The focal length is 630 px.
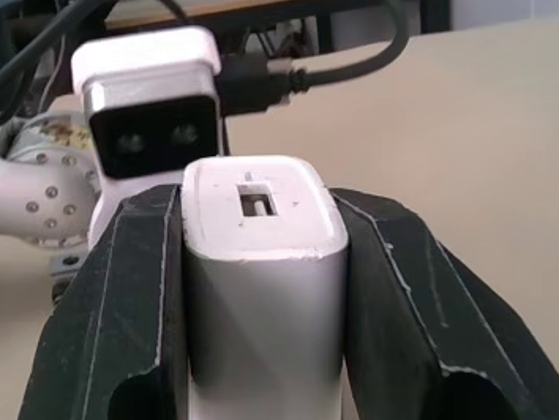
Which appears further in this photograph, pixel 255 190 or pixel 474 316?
pixel 255 190

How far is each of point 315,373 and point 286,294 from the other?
14mm

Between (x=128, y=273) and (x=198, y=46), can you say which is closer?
(x=128, y=273)

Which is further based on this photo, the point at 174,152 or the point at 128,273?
the point at 174,152

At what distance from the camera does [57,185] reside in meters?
0.292

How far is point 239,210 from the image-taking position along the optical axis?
0.288 ft

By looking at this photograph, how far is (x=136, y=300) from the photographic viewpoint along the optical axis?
6.5cm

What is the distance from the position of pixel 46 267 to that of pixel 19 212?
0.269 ft

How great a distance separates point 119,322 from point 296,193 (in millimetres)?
38

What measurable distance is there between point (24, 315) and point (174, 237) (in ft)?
0.930

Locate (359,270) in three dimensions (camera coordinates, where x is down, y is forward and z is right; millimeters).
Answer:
(8, 83, 10)

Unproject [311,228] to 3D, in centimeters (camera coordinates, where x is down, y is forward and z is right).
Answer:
(0.2, 8.5, 0.4)

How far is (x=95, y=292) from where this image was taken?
0.066 meters

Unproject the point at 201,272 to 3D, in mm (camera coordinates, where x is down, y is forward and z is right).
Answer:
(8, 80, -10)

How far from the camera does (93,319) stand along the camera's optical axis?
63 mm

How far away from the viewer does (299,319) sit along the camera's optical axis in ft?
0.276

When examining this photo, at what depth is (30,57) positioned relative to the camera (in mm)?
211

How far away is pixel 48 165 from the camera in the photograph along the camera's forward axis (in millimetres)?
292

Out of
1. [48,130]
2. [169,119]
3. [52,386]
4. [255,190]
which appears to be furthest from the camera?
[48,130]

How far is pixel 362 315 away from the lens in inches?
3.20

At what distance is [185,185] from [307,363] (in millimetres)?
31

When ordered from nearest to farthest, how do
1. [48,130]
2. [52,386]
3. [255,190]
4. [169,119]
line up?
[52,386] < [255,190] < [169,119] < [48,130]

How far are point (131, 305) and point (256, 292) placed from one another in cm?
2.1
